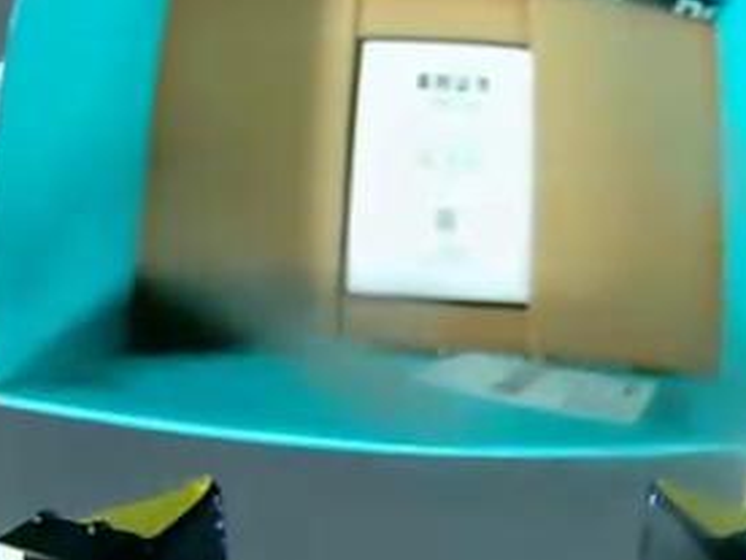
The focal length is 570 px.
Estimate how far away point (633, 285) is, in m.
0.346
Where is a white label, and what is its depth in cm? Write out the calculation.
Pixel: (441, 190)
Edge pixels: (353, 169), (532, 173)
Size in the image = √((532 - 353)² + (173 - 169)²) = 179 px
True size ≈ 11.0 cm
Distance from the camera = focal length · true size / size in the image = 570 · 11.0 / 179 = 35.0 cm
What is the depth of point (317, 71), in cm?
34.4
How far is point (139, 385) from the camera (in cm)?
24.1
